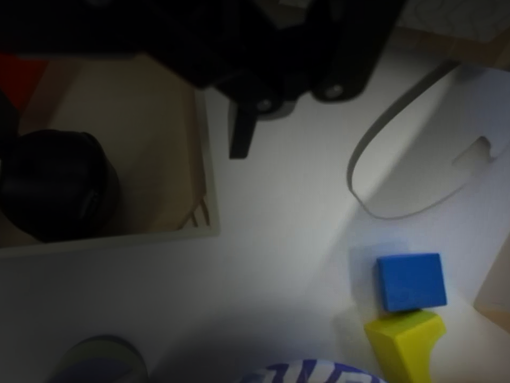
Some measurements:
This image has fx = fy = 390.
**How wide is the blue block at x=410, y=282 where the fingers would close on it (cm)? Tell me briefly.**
It's about 3.6 cm across.

